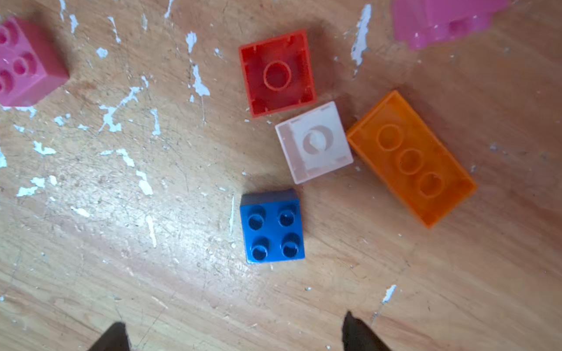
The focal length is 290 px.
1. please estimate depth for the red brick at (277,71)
14.4 centimeters.
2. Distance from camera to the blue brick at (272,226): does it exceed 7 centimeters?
Yes.
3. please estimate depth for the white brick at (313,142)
15.9 centimeters.
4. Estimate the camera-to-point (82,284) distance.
17.5 centimeters.
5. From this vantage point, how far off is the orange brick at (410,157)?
16.5 centimeters.
